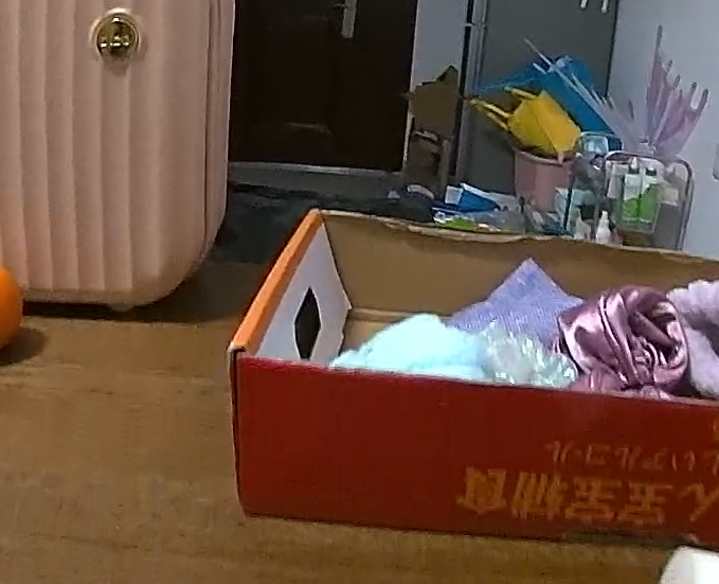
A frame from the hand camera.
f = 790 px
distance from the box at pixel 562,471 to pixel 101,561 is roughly 17.9 centimetres
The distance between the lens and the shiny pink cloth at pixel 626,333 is 35.1 centimetres.
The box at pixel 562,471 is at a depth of 28.8 centimetres.
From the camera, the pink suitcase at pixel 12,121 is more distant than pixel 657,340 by 8.3 centimetres.
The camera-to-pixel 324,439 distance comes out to 29.1 centimetres.
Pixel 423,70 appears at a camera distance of 469.0 centimetres.
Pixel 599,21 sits 284.6 centimetres from the camera.
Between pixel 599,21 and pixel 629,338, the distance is 282.7 centimetres.
